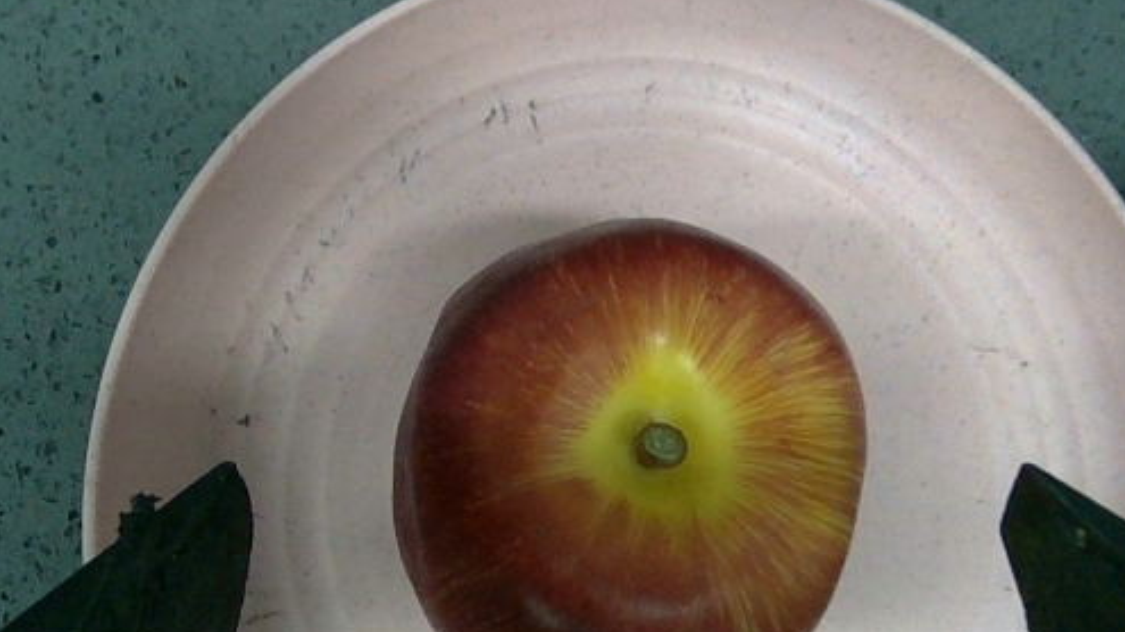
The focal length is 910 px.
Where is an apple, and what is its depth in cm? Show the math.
Pixel: (630, 444)
Edge pixels: (409, 391), (845, 554)
Size in the image = sqrt((845 - 409)^2 + (554 - 391)^2) = 465 px
Actual size ≈ 6.5 cm
Depth = focal length * actual size / size in the image = 910 * 6.5 / 465 = 12.7 cm
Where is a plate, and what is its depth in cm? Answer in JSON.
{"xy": [746, 96], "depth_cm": 20.8}
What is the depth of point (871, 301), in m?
0.21
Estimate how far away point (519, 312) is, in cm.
12.9
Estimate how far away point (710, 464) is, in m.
0.12
